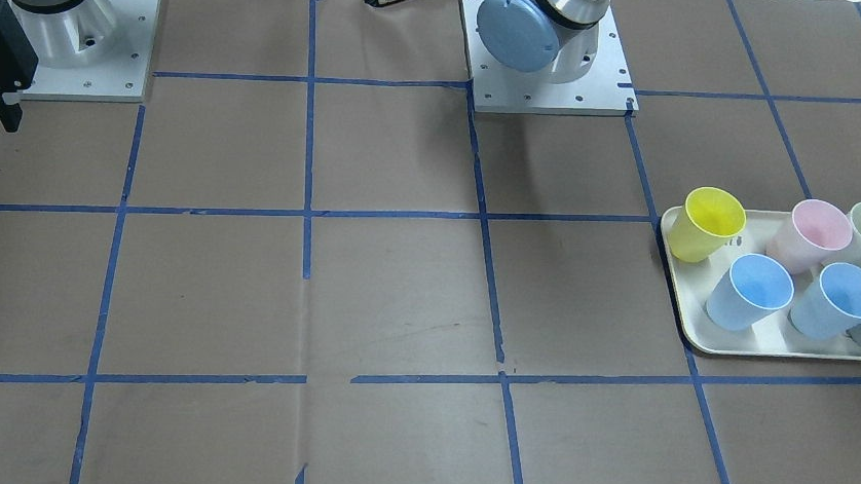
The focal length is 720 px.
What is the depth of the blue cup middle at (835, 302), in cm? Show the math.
True span ~ 7.2 cm
Endpoints: (821, 274), (849, 329)
Span in the image = sqrt((849 - 821)**2 + (329 - 274)**2) = 62 px
Distance from the camera = focal length * true span / span in the image = 720 * 7.2 / 62 = 83.6 cm
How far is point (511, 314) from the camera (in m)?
0.905
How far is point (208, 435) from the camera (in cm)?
81.2
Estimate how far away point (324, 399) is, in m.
0.836
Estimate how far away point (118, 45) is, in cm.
108.8
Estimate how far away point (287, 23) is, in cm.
114.9
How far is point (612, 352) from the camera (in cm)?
88.7
